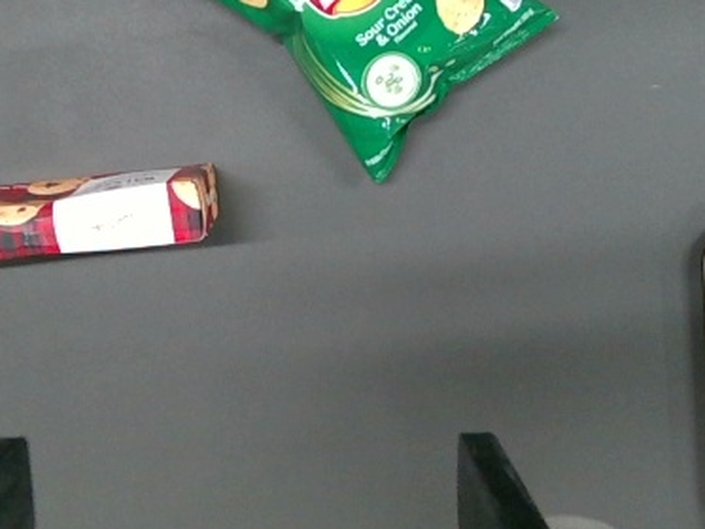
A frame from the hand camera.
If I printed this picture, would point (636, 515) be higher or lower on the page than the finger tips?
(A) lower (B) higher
(A) lower
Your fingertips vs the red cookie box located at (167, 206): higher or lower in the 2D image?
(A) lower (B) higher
(A) lower
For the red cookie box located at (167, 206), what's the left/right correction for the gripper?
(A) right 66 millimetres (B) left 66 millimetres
(B) left 66 millimetres
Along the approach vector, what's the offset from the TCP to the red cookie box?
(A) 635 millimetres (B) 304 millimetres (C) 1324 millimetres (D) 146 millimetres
(B) 304 millimetres
